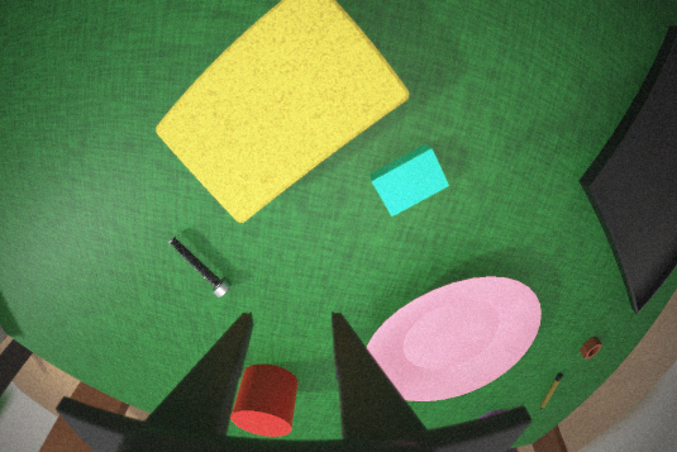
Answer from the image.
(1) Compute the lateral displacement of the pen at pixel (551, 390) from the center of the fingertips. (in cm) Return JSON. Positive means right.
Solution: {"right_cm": 33.2}
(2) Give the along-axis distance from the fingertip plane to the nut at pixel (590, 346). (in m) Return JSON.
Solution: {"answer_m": 0.067}
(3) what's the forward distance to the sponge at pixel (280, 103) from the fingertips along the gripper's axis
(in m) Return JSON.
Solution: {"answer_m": 0.051}
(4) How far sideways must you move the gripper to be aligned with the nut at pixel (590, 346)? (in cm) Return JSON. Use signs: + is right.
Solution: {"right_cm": 33.7}
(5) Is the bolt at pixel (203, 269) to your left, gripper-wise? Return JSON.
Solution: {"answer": true}
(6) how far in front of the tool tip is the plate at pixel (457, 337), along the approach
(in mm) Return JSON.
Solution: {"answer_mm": 84}
